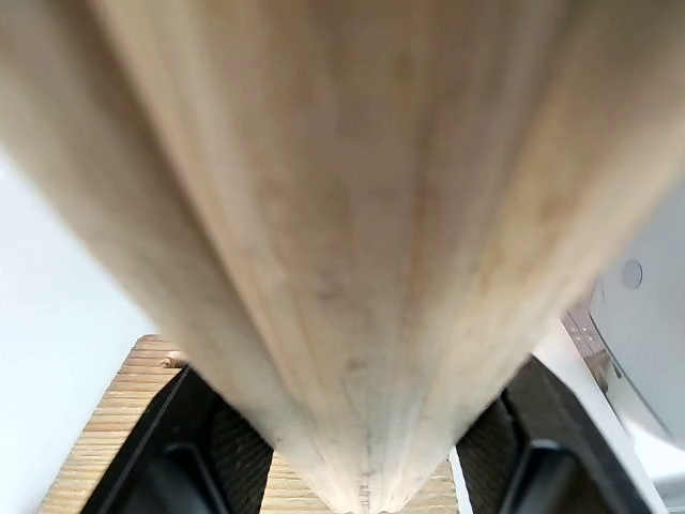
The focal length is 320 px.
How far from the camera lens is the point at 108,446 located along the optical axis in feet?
0.680

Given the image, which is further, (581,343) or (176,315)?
(581,343)

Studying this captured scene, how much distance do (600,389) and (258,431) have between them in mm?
291

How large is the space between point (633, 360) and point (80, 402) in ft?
1.333

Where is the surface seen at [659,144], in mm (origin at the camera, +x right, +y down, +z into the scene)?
(39, -17, 41)

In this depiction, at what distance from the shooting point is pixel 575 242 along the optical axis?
4.6cm

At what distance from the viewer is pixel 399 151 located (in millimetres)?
39

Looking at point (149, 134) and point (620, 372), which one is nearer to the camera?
point (149, 134)

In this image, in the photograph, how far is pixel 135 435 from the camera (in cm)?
5.4

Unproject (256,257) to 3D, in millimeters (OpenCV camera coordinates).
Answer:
(-13, -3, 45)

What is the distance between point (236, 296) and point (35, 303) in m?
0.404

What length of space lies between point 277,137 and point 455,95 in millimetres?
21

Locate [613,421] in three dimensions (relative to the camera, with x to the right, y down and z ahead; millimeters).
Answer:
(190, 105, 236)

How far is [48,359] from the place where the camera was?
0.275 m

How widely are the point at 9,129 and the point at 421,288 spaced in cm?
5.4

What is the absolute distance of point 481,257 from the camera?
0.045 meters

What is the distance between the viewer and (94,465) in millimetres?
198

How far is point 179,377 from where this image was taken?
63 mm

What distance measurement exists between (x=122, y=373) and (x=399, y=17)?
11.68 inches

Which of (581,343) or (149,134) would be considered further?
(581,343)

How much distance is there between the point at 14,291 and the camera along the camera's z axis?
0.332 m
